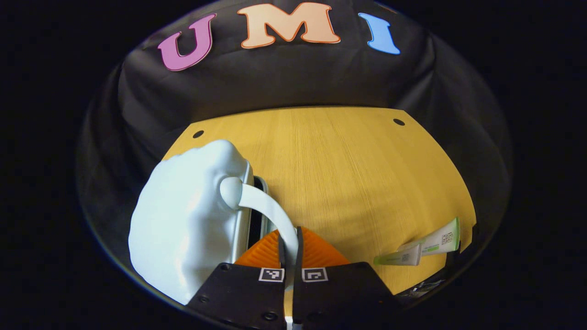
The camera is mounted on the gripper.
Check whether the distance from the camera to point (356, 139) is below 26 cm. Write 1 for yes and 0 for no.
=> 0
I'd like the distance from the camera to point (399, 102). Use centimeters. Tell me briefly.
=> The camera sees point (399, 102) at a depth of 48.7 cm.
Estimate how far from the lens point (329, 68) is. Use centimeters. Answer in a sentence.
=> From where the picture was taken, point (329, 68) is about 40.3 cm away.
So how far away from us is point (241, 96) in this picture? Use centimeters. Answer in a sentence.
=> As far as I can tell, point (241, 96) is 49.6 cm from the camera.
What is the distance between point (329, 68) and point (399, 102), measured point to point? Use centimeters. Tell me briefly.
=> The distance from point (329, 68) to point (399, 102) is 38.2 cm.
